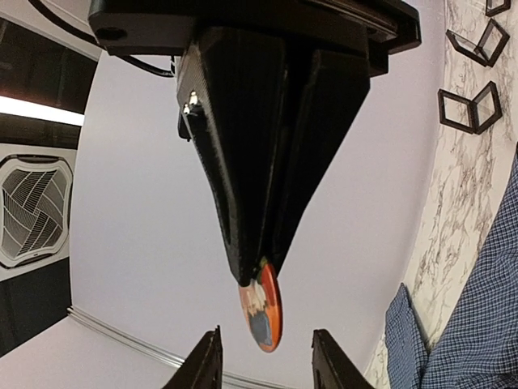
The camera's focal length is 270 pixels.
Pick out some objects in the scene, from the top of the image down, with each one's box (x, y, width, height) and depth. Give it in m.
black picture frame: [446, 19, 64, 48], 0.325 m
black picture frame: [438, 81, 65, 54], 0.355 m
blue checkered cloth: [385, 284, 43, 105], 0.401 m

